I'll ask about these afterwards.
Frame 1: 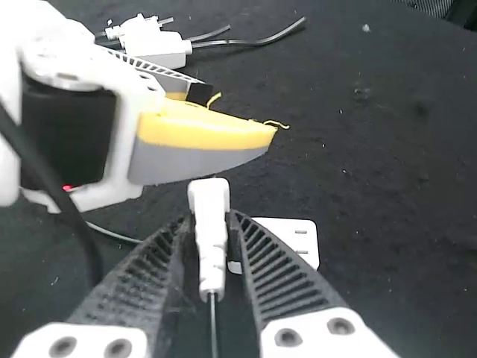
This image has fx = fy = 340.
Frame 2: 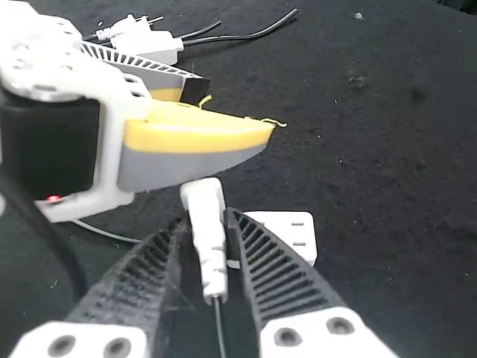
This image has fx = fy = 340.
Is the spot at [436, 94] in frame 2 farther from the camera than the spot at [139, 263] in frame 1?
yes
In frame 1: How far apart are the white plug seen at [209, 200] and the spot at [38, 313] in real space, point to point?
0.120 m
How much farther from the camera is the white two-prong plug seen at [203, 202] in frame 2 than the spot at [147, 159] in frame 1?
0.021 m
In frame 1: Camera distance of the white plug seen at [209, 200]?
0.127 m
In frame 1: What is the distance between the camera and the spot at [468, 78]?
0.308 m
